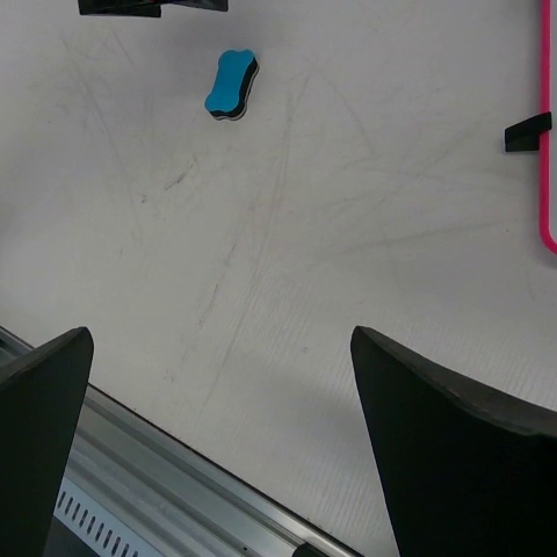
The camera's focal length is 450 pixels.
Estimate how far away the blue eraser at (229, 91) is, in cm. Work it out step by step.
Real size: about 7.3 cm
Edges: (222, 119), (242, 51)
Apparent size = sqrt((242 - 222)^2 + (119 - 51)^2) = 71 px
Depth = focal length * real size / apparent size = 450 * 7.3 / 71 = 46.3 cm
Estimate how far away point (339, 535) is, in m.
0.34
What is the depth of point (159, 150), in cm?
50.4
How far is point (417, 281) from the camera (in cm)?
36.0
